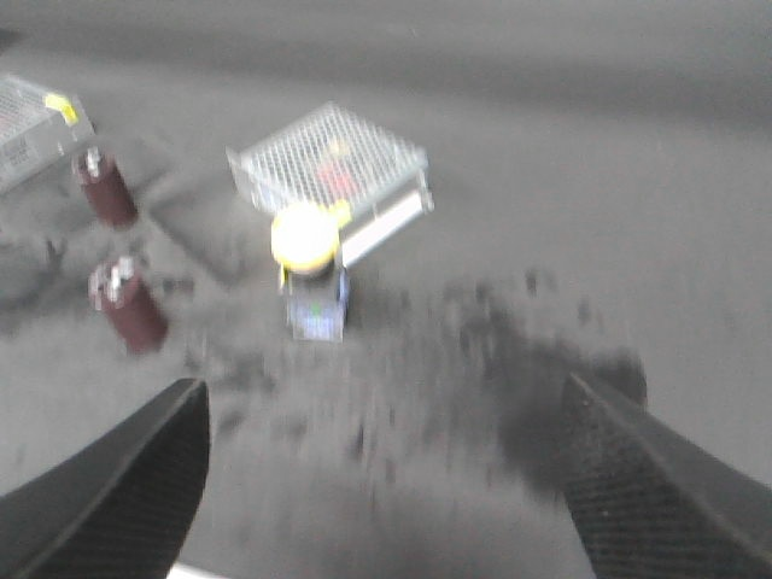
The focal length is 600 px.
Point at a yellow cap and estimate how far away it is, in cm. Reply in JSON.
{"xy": [304, 229], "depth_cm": 34.4}
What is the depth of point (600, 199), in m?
0.462
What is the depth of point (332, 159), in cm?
45.1
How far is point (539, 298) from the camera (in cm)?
39.8
